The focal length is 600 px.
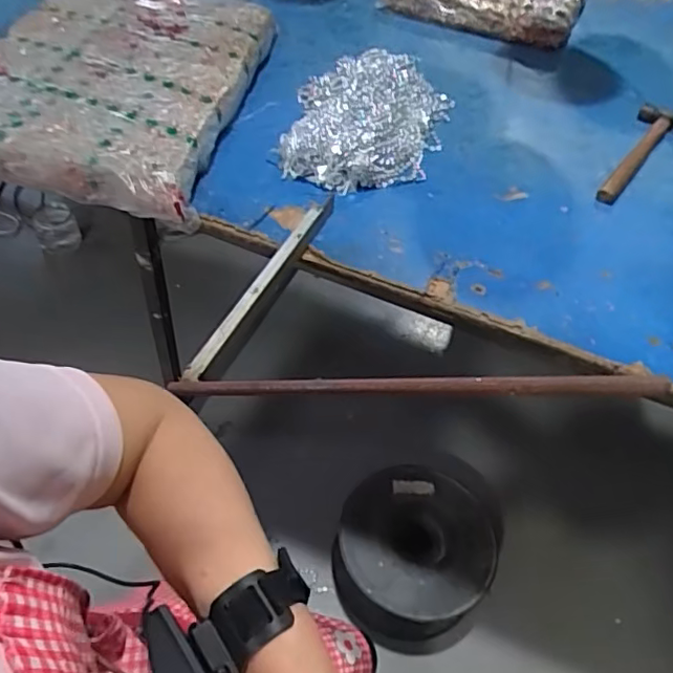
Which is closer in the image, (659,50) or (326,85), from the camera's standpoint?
(326,85)

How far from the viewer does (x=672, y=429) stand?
1.439 meters

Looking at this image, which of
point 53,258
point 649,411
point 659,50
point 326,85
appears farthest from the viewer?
point 53,258

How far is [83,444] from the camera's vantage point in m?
0.306

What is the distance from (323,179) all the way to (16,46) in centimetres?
55.7

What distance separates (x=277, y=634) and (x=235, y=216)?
0.586m

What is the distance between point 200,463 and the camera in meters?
0.357

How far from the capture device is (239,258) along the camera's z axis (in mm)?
1819

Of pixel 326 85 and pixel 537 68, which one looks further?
pixel 537 68

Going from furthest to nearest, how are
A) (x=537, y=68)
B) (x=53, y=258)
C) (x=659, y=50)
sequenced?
(x=53, y=258) > (x=659, y=50) > (x=537, y=68)

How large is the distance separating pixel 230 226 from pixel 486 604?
2.962 feet

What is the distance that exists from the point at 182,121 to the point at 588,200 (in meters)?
0.577

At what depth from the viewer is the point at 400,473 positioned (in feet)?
3.899

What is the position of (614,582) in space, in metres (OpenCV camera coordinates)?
(0.557, 0.493, 1.185)

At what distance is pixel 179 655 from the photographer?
30.5 cm

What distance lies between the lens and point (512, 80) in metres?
1.147

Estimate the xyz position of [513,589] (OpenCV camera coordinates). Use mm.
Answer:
(357, 513, 1192)

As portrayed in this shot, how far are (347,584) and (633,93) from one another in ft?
3.527

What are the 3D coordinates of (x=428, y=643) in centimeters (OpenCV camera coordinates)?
(17.7, 59.1, 112.4)

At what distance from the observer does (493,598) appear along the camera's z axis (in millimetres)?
1185

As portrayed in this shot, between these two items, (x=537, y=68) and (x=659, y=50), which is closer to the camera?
(x=537, y=68)

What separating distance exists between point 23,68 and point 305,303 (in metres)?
0.853

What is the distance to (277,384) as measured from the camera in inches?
20.04
